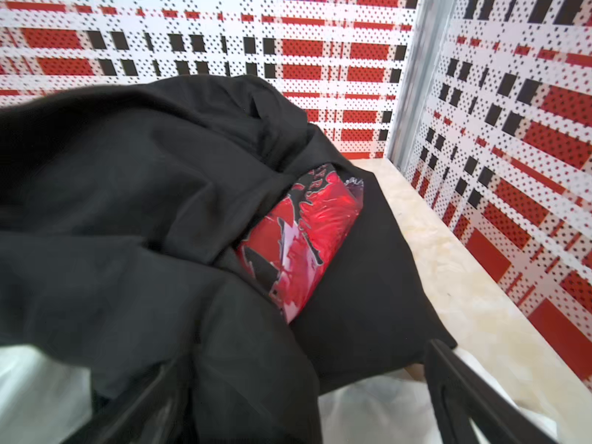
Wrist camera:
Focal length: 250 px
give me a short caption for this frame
Crumpled black garment with red print
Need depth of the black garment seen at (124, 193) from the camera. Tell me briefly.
Approximately 91 mm.
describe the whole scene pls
A crumpled black garment with a glossy red, black and white printed patch lies on a pale surface, with some white fabric near the bottom of the view. Behind it and to the right are white panels with a red and black checked pattern. Dark gripper fingers poke in at the bottom edge.
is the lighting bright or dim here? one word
Bright
